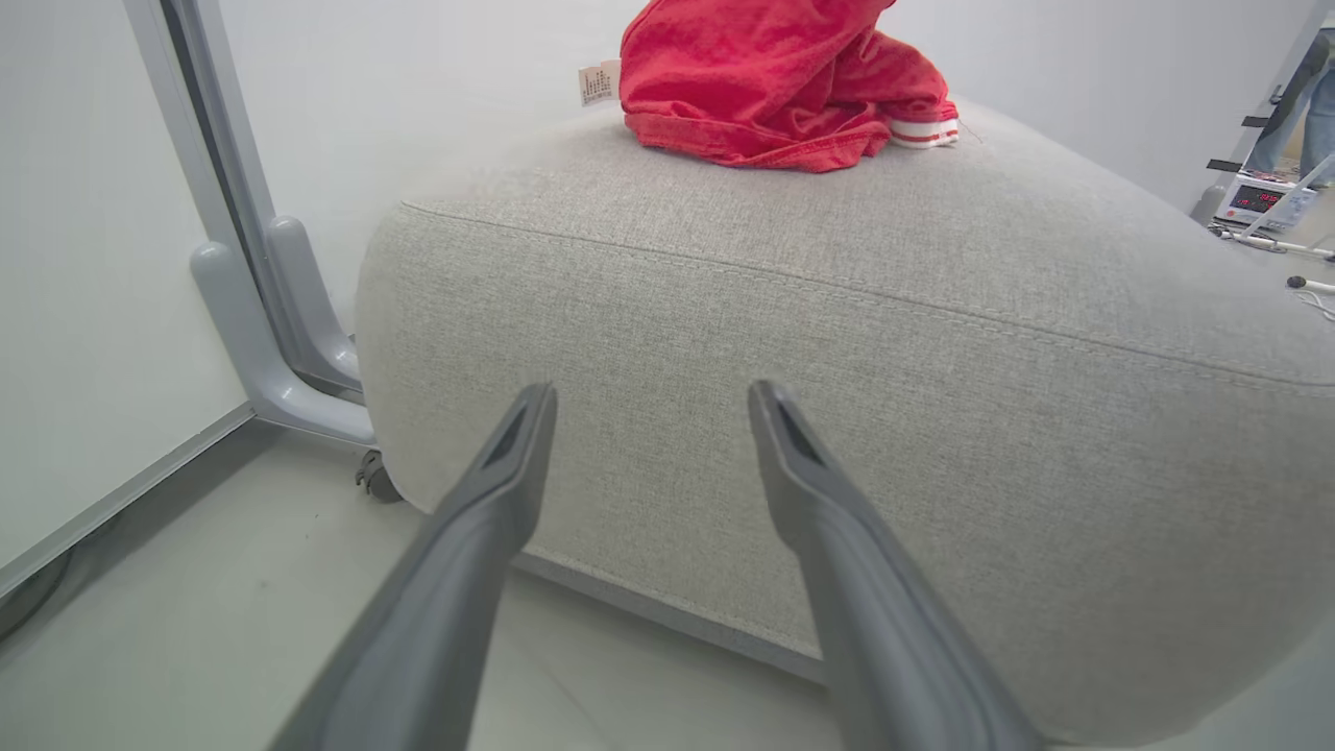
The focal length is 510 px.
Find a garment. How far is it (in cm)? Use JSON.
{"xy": [767, 81], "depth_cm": 27.0}
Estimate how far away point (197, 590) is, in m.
0.43
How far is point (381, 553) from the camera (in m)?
0.48
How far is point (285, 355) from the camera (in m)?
0.56
